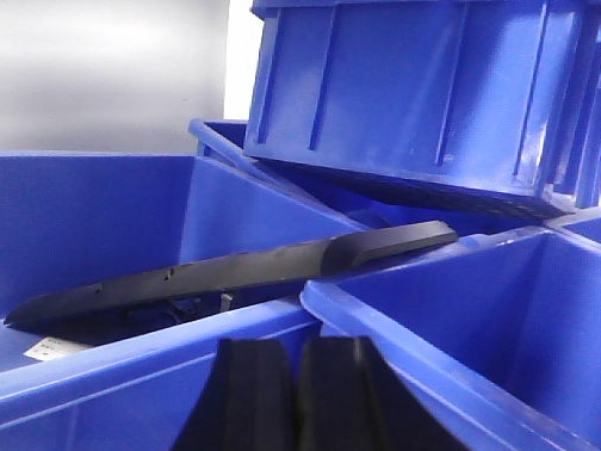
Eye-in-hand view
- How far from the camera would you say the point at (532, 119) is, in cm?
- roughly 48.7 cm
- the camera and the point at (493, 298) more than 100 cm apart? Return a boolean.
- false
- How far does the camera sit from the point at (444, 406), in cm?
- roughly 29.0 cm
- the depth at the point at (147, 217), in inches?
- roughly 25.8 in
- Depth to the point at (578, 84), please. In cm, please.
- roughly 49.3 cm
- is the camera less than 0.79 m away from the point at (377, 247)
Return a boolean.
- true
